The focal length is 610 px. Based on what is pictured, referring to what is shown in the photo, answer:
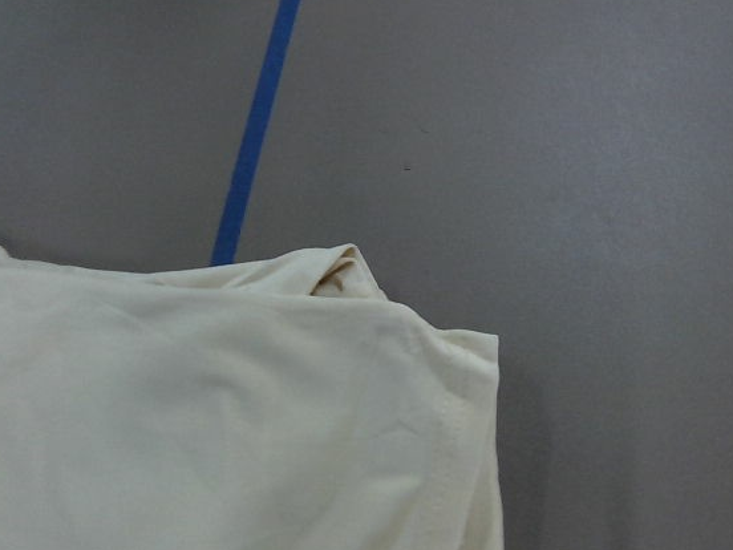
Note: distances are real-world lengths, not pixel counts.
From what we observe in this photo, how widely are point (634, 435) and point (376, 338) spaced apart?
110 millimetres

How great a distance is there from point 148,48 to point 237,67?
0.154ft

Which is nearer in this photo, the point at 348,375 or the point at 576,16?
the point at 348,375

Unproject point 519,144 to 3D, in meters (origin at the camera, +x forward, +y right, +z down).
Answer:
(0.282, 0.071, -0.061)

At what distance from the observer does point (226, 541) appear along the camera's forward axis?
0.23 metres

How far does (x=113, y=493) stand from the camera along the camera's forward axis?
0.770 ft

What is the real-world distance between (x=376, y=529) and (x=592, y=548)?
8.3 cm

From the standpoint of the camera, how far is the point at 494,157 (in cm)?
28.1

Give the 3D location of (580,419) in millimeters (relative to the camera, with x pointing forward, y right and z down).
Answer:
(244, 87, 58)

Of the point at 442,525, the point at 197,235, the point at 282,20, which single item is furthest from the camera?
the point at 282,20

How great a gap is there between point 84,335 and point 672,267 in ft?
0.82

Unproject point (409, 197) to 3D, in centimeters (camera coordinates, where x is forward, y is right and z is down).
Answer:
(27.8, 2.0, -3.5)

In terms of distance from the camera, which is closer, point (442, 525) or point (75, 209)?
point (442, 525)

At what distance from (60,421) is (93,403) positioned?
0.01m

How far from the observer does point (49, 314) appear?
260mm

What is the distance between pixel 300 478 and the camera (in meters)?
0.23

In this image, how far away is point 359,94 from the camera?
0.29m

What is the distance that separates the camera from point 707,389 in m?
0.24

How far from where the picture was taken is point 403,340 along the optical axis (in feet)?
0.79

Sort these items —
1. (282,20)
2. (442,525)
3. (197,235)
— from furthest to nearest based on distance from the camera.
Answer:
1. (282,20)
2. (197,235)
3. (442,525)

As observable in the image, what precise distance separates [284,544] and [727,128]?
0.863 ft

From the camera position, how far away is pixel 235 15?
1.024 ft
